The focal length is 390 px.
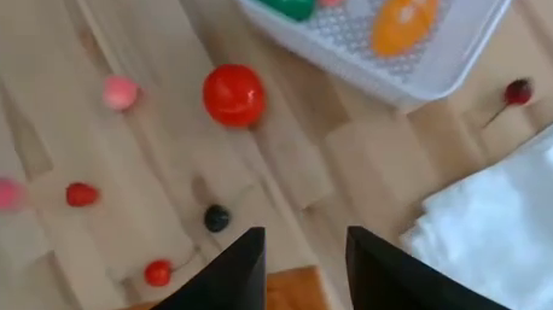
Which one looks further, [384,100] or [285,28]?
[384,100]

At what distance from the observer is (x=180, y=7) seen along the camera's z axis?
0.376 meters

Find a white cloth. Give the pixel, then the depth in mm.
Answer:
(533, 223), 333 mm

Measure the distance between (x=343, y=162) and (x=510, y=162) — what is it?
0.142 m

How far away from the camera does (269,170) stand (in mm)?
360

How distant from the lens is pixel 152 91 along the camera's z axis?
372mm

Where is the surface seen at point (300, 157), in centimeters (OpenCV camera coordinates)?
(2.2, 0.3, 36.0)

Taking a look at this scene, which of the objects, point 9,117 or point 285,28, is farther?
point 9,117

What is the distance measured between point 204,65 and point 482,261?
0.304 meters

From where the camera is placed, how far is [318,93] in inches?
14.28

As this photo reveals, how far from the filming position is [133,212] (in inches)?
14.34

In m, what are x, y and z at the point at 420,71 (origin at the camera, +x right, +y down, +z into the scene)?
(0.130, -0.075, 0.356)

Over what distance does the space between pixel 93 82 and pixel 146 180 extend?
0.354 feet

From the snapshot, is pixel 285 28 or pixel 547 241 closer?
pixel 285 28

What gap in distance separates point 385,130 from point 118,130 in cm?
24.9

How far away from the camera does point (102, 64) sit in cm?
37.7

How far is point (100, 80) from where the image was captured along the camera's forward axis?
37.6 centimetres

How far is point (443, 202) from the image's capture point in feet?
1.102
